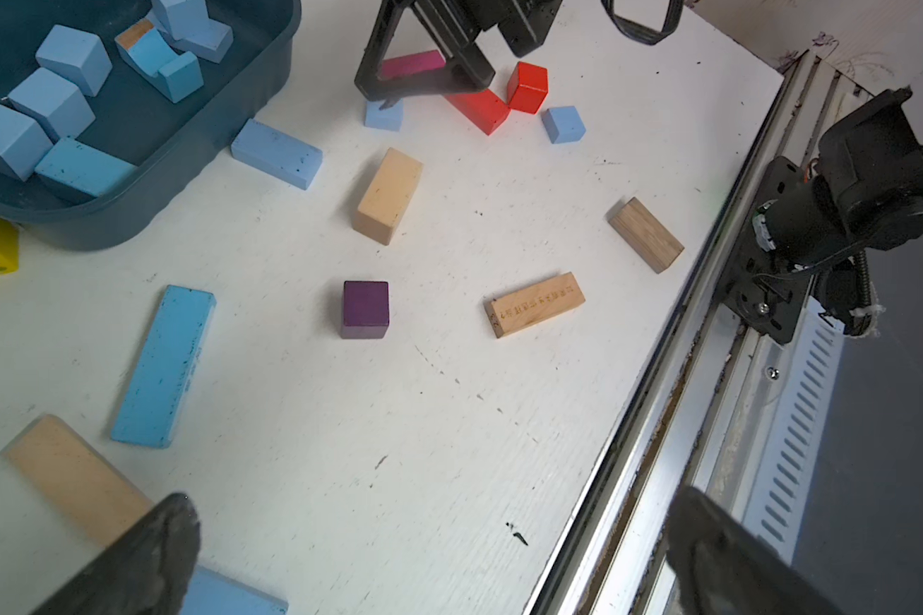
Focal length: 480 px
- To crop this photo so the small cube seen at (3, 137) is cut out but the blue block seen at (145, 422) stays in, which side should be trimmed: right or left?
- left
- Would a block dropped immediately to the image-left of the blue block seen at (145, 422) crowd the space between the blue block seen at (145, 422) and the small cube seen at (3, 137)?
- yes
